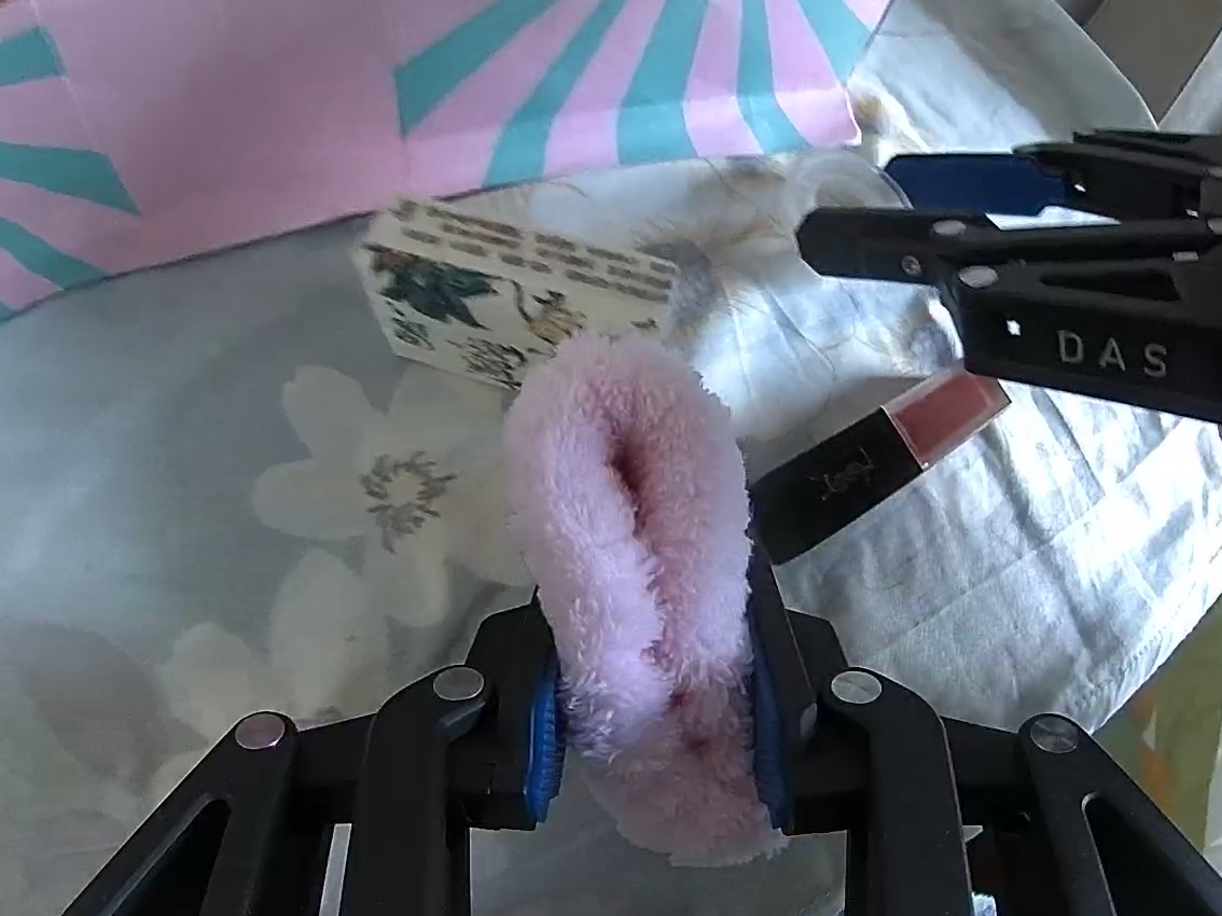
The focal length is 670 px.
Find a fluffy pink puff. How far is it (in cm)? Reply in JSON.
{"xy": [637, 555], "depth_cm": 9.6}
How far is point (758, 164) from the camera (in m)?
0.213
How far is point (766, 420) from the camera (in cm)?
18.7
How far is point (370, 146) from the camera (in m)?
0.157
